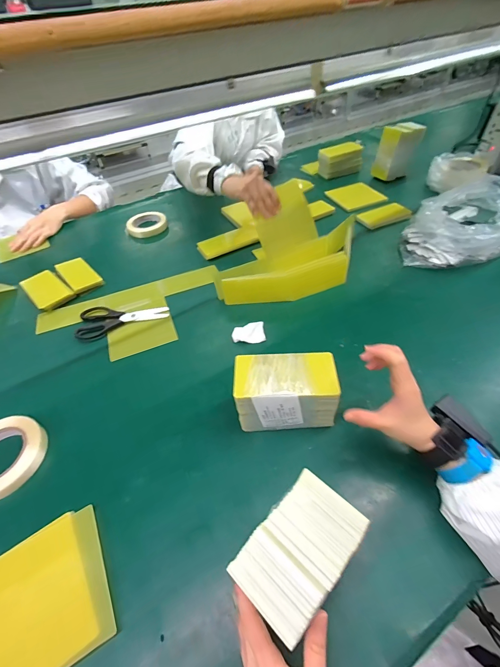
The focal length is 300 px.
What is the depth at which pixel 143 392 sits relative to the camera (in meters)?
0.55

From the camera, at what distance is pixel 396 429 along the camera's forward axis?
36.3cm

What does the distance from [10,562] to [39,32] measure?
53.2 centimetres

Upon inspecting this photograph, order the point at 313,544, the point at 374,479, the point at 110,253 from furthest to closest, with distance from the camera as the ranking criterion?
the point at 110,253 → the point at 374,479 → the point at 313,544

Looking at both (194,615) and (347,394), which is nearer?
(194,615)

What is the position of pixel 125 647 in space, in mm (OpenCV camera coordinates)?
(-130, 326, 311)

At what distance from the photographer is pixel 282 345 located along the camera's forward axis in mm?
573

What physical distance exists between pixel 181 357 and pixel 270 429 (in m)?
0.24

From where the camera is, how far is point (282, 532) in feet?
0.82

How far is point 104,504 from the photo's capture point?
41.5 centimetres

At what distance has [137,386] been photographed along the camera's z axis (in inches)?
21.67

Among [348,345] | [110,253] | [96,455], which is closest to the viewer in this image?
[96,455]

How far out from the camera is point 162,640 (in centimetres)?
31.2

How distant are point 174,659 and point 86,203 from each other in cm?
111.7

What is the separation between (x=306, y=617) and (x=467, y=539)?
0.24 meters

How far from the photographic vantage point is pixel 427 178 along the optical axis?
0.95m

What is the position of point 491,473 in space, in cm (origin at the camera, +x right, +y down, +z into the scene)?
(27.0, 15.7, 33.6)

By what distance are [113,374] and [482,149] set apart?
1225 millimetres

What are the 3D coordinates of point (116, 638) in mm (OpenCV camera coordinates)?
(-140, 321, 315)

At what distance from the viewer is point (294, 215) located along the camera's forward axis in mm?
685

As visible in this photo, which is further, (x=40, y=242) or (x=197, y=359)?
(x=40, y=242)

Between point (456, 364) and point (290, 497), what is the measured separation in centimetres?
42.3

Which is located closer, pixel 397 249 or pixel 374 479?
pixel 374 479
